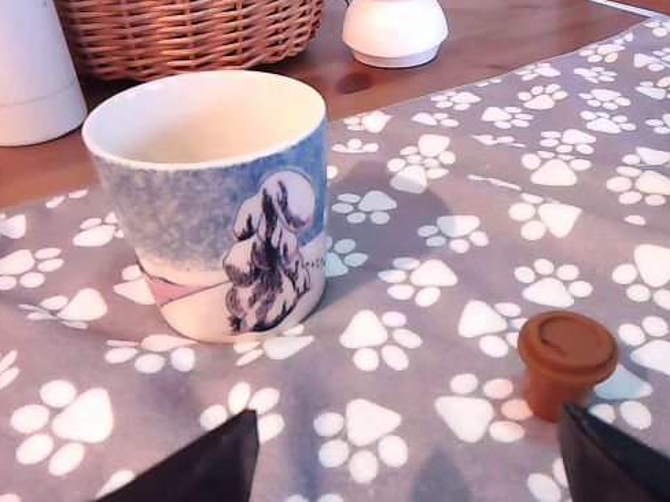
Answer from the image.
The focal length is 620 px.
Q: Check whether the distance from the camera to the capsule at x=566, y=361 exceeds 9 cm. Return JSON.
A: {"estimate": true}
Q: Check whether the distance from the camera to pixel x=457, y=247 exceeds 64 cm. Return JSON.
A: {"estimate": false}
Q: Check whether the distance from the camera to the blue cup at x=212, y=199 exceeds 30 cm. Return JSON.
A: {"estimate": false}
